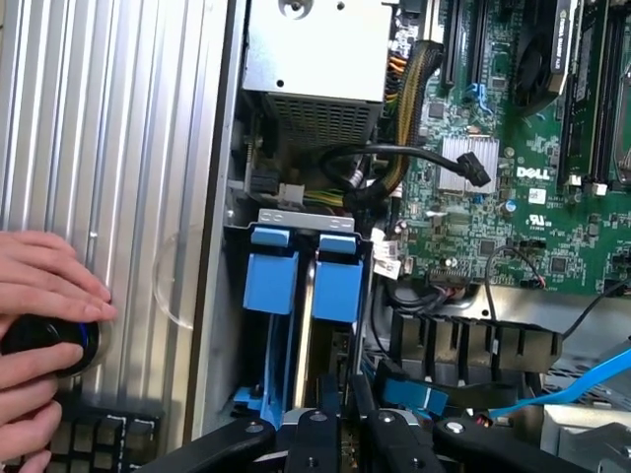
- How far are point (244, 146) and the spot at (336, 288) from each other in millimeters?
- 86 mm
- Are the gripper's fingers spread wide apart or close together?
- Close together
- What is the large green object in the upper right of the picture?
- A computer motherboard
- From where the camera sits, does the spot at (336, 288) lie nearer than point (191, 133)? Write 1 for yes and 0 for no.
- 1
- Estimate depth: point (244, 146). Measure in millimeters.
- 197 mm
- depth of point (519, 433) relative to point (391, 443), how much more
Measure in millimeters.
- 140 mm
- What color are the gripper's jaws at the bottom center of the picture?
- Black
